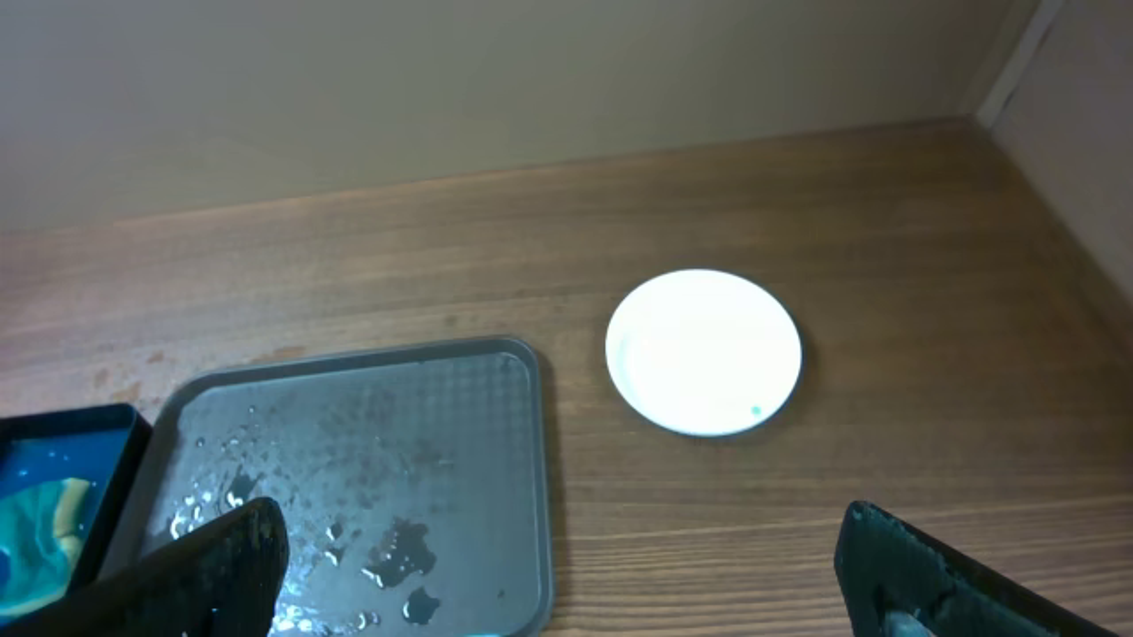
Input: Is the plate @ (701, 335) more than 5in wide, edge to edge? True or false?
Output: true
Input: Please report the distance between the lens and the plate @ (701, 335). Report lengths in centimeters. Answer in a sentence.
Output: The plate @ (701, 335) is at a depth of 59.6cm.
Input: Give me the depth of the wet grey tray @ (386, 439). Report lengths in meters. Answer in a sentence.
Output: The wet grey tray @ (386, 439) appears at a camera distance of 0.567m.
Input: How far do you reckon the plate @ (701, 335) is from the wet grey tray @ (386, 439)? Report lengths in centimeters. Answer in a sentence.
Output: The wet grey tray @ (386, 439) lies at a distance from the plate @ (701, 335) of about 33.6cm.
